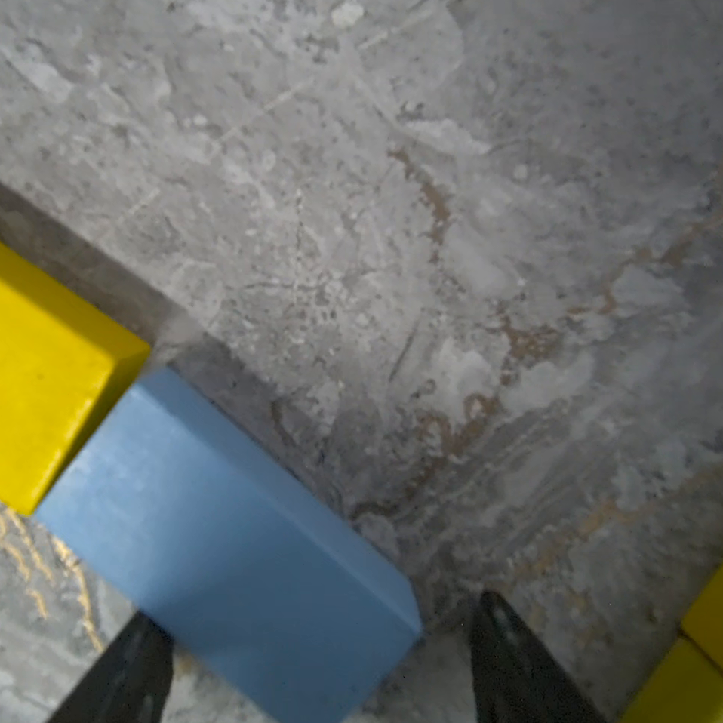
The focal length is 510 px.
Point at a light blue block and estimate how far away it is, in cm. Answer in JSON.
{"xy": [174, 505], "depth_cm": 8.1}
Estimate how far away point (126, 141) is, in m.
0.09
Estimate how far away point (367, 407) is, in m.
0.10
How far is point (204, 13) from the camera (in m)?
0.09
